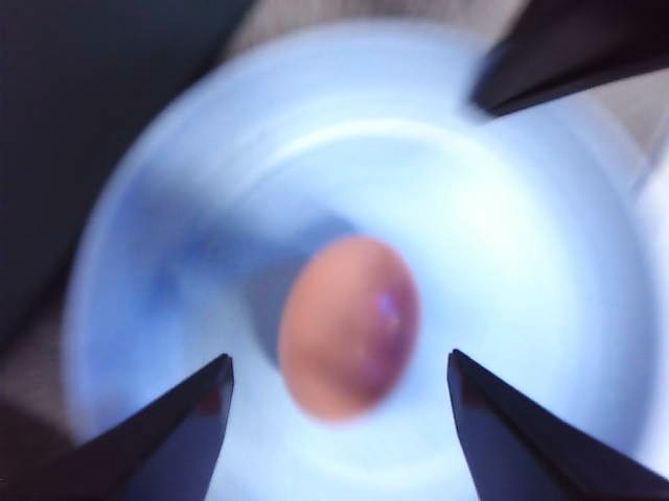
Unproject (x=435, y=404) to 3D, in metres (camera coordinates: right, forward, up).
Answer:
(0.037, 0.202, -0.066)

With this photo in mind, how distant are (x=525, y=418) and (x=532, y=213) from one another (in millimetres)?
141

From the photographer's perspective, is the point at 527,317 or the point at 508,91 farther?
the point at 527,317

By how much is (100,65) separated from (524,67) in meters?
0.182

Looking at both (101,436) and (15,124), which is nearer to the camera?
(101,436)

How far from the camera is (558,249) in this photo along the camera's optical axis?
8.20 inches

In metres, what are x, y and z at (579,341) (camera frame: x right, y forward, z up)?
(0.098, 0.203, -0.039)

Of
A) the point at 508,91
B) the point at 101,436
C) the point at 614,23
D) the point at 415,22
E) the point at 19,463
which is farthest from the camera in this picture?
the point at 415,22

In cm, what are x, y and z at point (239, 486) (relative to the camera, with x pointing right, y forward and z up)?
(-4.2, 18.5, -9.2)

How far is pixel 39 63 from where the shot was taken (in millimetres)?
212

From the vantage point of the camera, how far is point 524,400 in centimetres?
9.7

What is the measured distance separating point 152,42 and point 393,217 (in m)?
0.138

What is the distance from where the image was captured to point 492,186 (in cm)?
21.5

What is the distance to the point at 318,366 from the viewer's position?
0.540 feet

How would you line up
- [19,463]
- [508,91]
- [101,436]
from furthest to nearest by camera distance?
[19,463] > [508,91] > [101,436]

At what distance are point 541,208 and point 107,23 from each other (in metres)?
0.214

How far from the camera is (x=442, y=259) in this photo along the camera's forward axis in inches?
8.21

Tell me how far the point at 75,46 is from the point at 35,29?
0.064 feet

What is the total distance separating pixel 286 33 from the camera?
23.2 centimetres

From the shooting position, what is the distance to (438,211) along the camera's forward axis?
213 millimetres

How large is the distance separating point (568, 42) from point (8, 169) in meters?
0.217

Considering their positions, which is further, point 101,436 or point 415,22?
point 415,22

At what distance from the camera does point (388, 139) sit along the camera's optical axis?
217 millimetres
